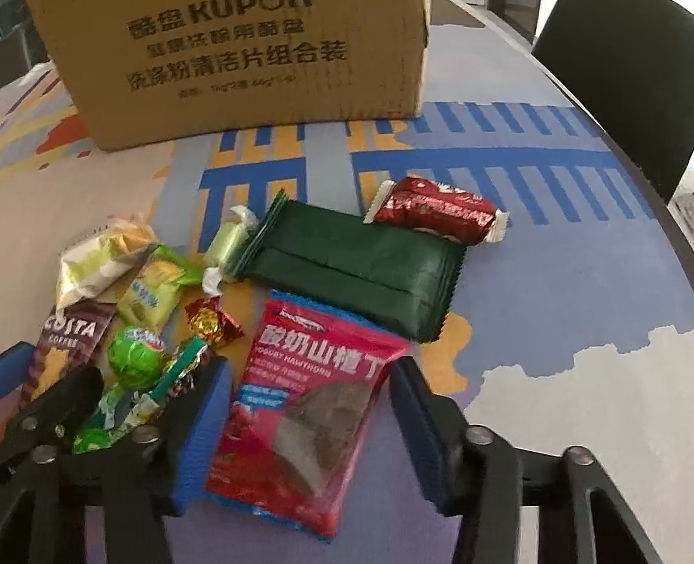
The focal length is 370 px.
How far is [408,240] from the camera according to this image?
0.153 metres

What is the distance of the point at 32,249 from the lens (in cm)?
17.3

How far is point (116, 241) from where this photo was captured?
0.462 feet

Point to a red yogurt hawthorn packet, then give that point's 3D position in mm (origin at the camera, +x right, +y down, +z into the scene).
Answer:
(306, 415), at (-12, 43, 112)

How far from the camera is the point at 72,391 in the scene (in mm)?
107

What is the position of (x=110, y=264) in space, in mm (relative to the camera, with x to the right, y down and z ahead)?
(-108, -7, 142)

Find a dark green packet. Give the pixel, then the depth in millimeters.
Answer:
[354, 266], 146 millimeters

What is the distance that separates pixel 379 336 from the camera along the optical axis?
13.3 cm

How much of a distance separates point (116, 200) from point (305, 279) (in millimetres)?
143

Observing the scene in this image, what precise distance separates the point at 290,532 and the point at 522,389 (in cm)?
10.0

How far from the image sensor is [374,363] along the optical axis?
4.87 inches

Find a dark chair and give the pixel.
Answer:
(633,82)

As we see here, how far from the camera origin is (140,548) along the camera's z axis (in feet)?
0.134

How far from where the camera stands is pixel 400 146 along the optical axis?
20.3cm

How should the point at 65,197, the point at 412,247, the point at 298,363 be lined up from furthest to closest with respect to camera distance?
the point at 65,197 > the point at 412,247 > the point at 298,363

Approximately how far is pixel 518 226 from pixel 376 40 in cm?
12.2

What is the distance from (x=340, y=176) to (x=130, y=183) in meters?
0.135

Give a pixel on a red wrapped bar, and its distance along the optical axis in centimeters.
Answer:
(437, 210), 15.4 centimeters

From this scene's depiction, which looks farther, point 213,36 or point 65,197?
point 65,197

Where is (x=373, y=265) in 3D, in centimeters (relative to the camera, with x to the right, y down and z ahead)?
(1.1, -0.6, 14.6)
